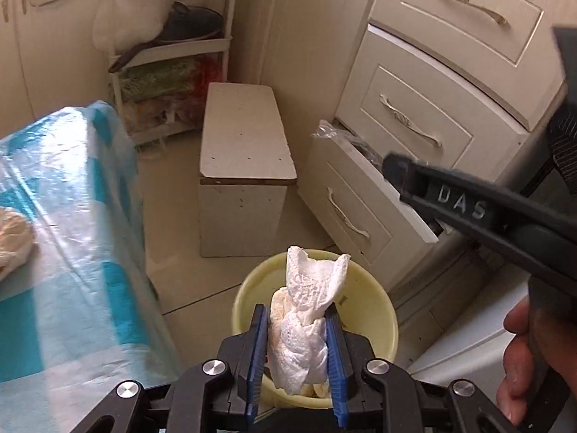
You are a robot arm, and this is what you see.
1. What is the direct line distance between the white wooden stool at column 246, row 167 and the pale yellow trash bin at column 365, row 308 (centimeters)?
30.3 centimeters
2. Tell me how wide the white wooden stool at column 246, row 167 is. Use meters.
0.166 meters
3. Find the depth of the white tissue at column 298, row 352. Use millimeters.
102 millimeters
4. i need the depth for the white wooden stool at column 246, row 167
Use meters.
0.479 meters
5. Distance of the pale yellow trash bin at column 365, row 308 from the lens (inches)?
16.7 inches
